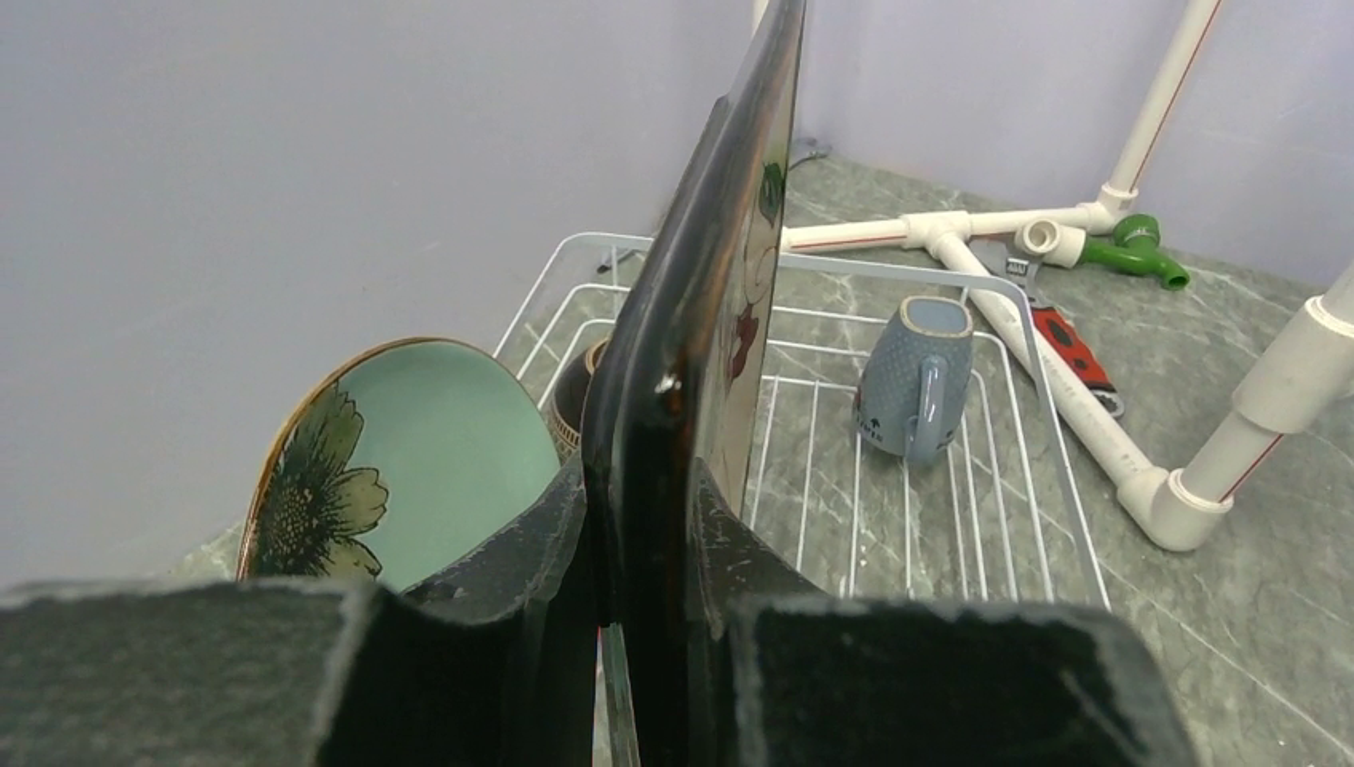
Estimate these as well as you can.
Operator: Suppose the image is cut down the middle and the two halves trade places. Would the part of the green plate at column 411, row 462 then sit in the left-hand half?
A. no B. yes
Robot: A.
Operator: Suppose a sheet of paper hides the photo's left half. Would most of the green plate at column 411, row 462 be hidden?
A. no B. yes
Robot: B.
